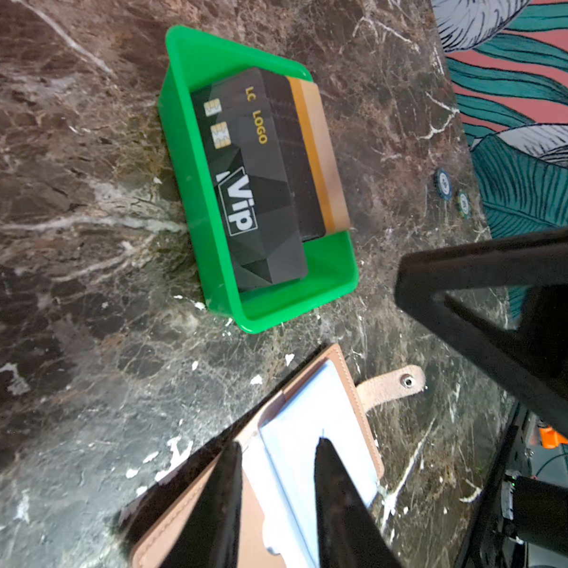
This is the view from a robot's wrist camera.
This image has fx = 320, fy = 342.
Down or up: in the picture, where is the black VIP card at x=258, y=197 compared with the light blue card at x=322, y=408?

up

Imagine someone sliding the green tray at x=184, y=162 over to the light blue card at x=322, y=408. Right or left, in the image?

right

To put the green tray at x=184, y=162 at the light blue card at x=322, y=408, which way in the frame must it move? Answer with up or down.

down

With a forward move of 5 centimetres, do the fingertips end up short of where they'd be level with the black VIP card at x=258, y=197?

Yes

